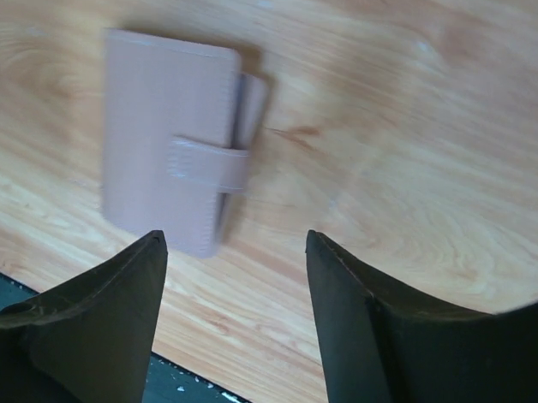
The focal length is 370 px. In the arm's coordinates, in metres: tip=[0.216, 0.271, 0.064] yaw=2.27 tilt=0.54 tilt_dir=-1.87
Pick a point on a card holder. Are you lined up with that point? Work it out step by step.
Card holder: pixel (185, 103)
Going straight down, the gripper lands at: (258, 187)
Error right in the picture ≈ -0.030 m
Error up in the picture ≈ 0.047 m
Picture right, in the arm's axes = (cos(yaw), sin(yaw)) = (cos(2.27), sin(2.27)) = (-0.644, 0.765)
Picture up, in the arm's axes = (-sin(yaw), cos(yaw)) = (-0.765, -0.644)
Move = error right * picture right + error up * picture up = -0.030 * (-0.644, 0.765) + 0.047 * (-0.765, -0.644) = (-0.017, -0.053) m
Target = tip + move = (0.216, 0.271) + (-0.017, -0.053) = (0.199, 0.218) m
Distance to move = sqrt((-0.017)^2 + (-0.053)^2) = 0.056 m
Lined up (within 0.02 m)? 0.056 >= 0.02, so no
